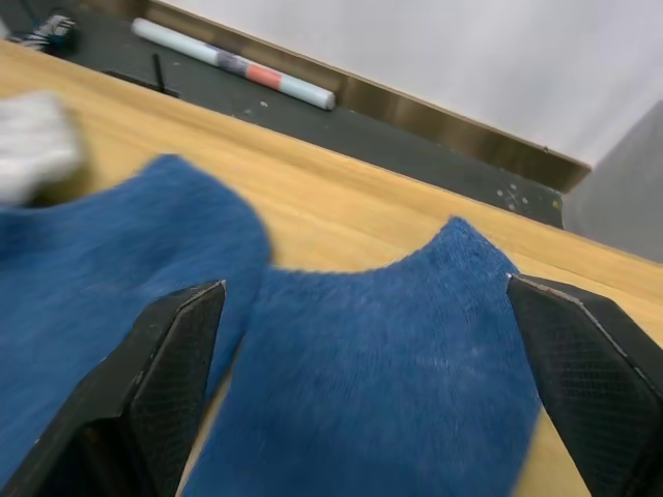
For this image, determine the depth of the outer blue sock @ x=414, y=351. Spell it out. Thirteen centimetres.
How far do you reckon the spot at x=606, y=374 is from the outer blue sock @ x=414, y=351? Spell it out. Six centimetres.
Tell me: the spot at x=232, y=378 or the spot at x=220, y=50, which is nearer the camera? The spot at x=232, y=378.
Roughly how much farther back than the spot at x=606, y=374 is the spot at x=453, y=402? Spell it out. Five centimetres.
From the camera, how far is the spot at x=482, y=431? Spell it out. Eleven centimetres.
